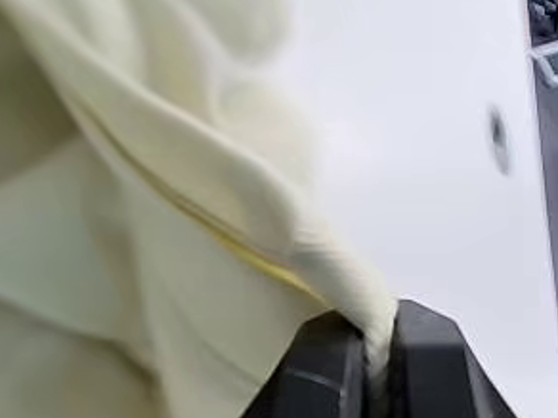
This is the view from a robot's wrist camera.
Prompt: Which is the more faraway one, the spot at (350, 334) or the spot at (69, 249)?
Response: The spot at (69, 249).

Prompt: Which is the more faraway one, the spot at (289, 407) or the spot at (77, 275)?
Response: The spot at (77, 275).

Prompt: The spot at (398, 357) is how far from the camera?
Response: 7.0 cm.

Prompt: How far does the camera sit from the spot at (321, 319)?
Response: 8.0 cm.

Prompt: please estimate depth for the spot at (333, 333)
Response: 7.6 cm.

Prompt: So how far is the spot at (69, 249) from the spot at (333, 333)?
Response: 6.8 cm.

Prompt: Estimate the true distance between the spot at (77, 275) and the spot at (289, 407).
Response: 7.4 cm.

